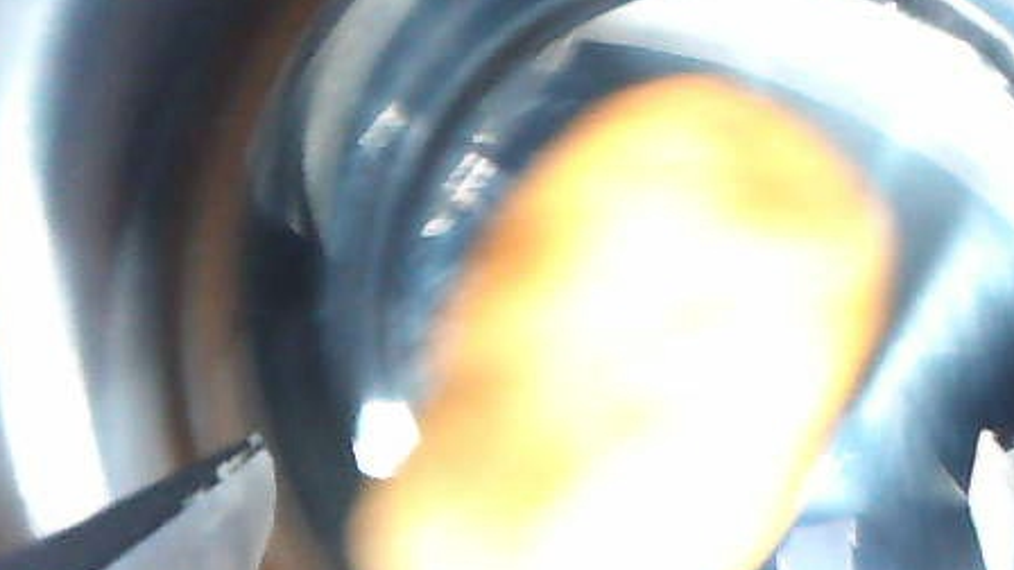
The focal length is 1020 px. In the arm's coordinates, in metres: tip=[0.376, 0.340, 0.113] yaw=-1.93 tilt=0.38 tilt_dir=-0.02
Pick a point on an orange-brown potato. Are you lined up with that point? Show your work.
Orange-brown potato: at (639, 376)
Spot straight below the gripper: (667, 430)
Offset right in the image ≈ -0.005 m
Offset up in the image ≈ 0.009 m
Image right, in the arm's axes = (cos(yaw), sin(yaw)) = (cos(-1.93), sin(-1.93)) = (-0.352, -0.936)
Image up, in the arm's axes = (-sin(yaw), cos(yaw)) = (0.936, -0.352)
Move = offset right · image right + offset up · image up = -0.005 · (-0.352, -0.936) + 0.009 · (0.936, -0.352) = (0.010, 0.002) m
New position = tip + move = (0.376, 0.340) + (0.010, 0.002) = (0.386, 0.342) m
Distance to move = √(0.010² + 0.002²) = 0.010 m
Lined up (within 0.02 m)? 0.010 < 0.02, so yes
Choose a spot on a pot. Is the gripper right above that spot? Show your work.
Pot: at (132, 71)
Spot straight below the gripper: (667, 430)
Offset right in the image ≈ -0.082 m
Offset up in the image ≈ 0.056 m
Image right, in the arm's axes = (cos(yaw), sin(yaw)) = (cos(-1.93), sin(-1.93)) = (-0.352, -0.936)
Image up, in the arm's axes = (-sin(yaw), cos(yaw)) = (0.936, -0.352)
Move = offset right · image right + offset up · image up = -0.082 · (-0.352, -0.936) + 0.056 · (0.936, -0.352) = (0.081, 0.057) m
New position = tip + move = (0.376, 0.340) + (0.081, 0.057) = (0.457, 0.397) m
Distance to move = √(0.081² + 0.057²) = 0.099 m
Lined up (within 0.02 m)? 0.099 ≥ 0.02, so no
